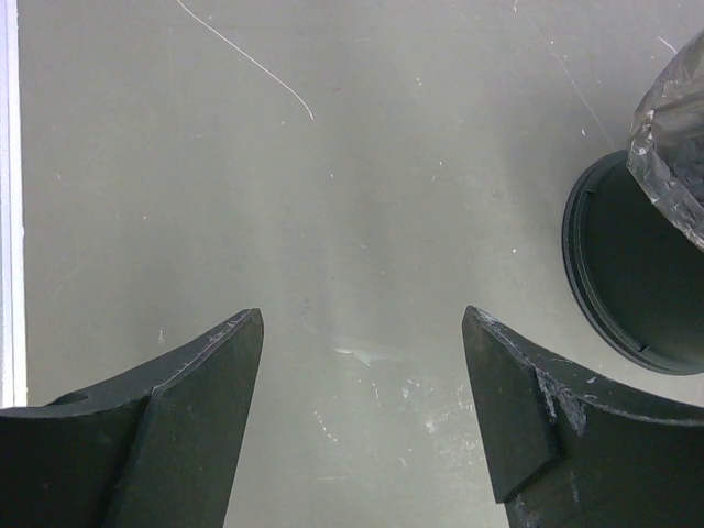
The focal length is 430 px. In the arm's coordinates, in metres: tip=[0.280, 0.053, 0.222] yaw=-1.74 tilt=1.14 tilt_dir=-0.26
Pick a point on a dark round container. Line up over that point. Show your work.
Dark round container: pixel (634, 268)
Going straight down, the gripper lands at: (316, 353)
Error right in the picture ≈ 0.257 m
Error up in the picture ≈ 0.067 m
Picture right, in the arm's axes = (cos(yaw), sin(yaw)) = (cos(-1.74), sin(-1.74)) = (-0.168, -0.986)
Picture up, in the arm's axes = (-sin(yaw), cos(yaw)) = (0.986, -0.168)
Move = error right · picture right + error up · picture up = 0.257 · (-0.168, -0.986) + 0.067 · (0.986, -0.168) = (0.023, -0.265) m
New position = tip + move = (0.280, 0.053) + (0.023, -0.265) = (0.303, -0.212) m
Length of the move = √(0.023² + (-0.265)²) = 0.266 m
Lined up before moving (within 0.02 m)? 0.266 ≥ 0.02, so no
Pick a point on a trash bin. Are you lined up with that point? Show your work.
Trash bin: pixel (634, 213)
Going straight down, the gripper lands at: (316, 353)
Error right in the picture ≈ 0.250 m
Error up in the picture ≈ 0.109 m
Picture right, in the arm's axes = (cos(yaw), sin(yaw)) = (cos(-1.74), sin(-1.74)) = (-0.168, -0.986)
Picture up, in the arm's axes = (-sin(yaw), cos(yaw)) = (0.986, -0.168)
Move = error right · picture right + error up · picture up = 0.250 · (-0.168, -0.986) + 0.109 · (0.986, -0.168) = (0.065, -0.265) m
New position = tip + move = (0.280, 0.053) + (0.065, -0.265) = (0.345, -0.212) m
Length of the move = √(0.065² + (-0.265)²) = 0.273 m
Lined up (within 0.02 m)? 0.273 ≥ 0.02, so no
